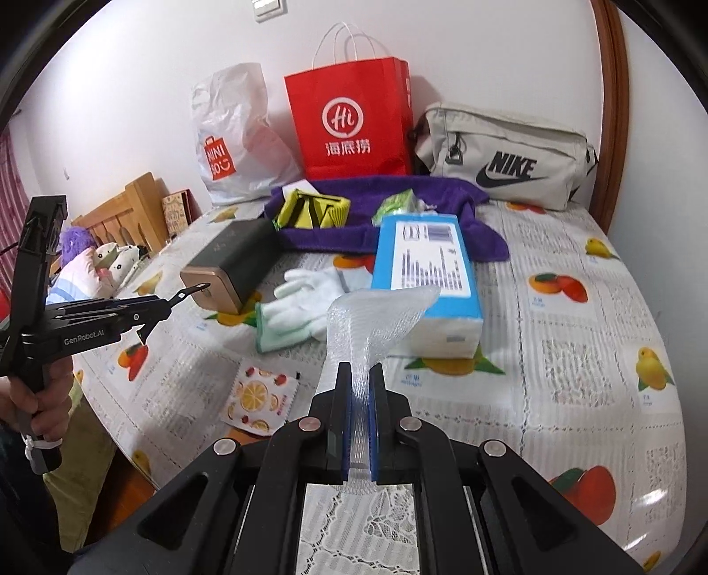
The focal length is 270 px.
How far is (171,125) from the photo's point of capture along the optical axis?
0.620 m

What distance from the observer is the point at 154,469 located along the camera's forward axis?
161 mm

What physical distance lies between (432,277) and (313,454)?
0.181 m

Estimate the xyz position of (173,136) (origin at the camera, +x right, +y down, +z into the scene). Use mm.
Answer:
(-647, -571, 649)

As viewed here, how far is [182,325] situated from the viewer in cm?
29.7

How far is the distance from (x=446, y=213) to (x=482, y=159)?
144 mm

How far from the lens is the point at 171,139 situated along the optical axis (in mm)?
659

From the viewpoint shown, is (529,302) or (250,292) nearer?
(529,302)

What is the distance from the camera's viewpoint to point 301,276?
318mm

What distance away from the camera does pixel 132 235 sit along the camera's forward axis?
0.951 metres

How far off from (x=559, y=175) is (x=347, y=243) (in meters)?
0.420

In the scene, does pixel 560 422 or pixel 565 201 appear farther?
pixel 565 201

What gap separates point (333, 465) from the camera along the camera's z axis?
0.060 metres

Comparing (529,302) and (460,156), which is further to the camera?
(460,156)

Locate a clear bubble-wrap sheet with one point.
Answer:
(376, 319)

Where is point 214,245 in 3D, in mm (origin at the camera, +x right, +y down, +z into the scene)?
(-185, -70, 308)

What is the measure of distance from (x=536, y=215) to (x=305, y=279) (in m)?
0.416

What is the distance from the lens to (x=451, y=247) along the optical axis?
0.810ft
